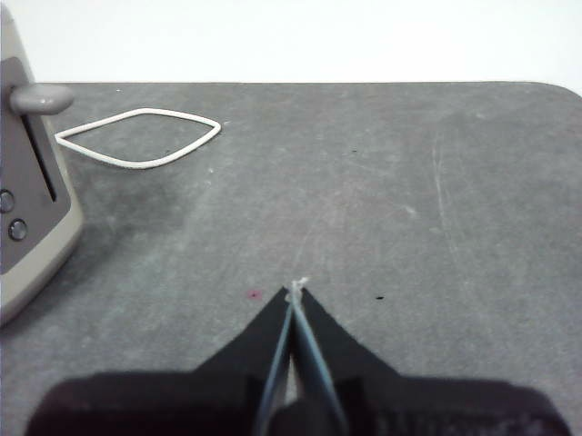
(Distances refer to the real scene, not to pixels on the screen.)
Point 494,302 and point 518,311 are 0.016 metres apart.
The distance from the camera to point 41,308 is 0.284 metres.
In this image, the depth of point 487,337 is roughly 0.261 metres.
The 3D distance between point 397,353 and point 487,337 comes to 0.061 metres.
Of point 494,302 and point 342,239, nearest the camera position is point 494,302.
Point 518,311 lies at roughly 0.279 metres from the camera.
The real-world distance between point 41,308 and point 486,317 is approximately 0.302 metres.
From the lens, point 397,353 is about 0.251 metres away.
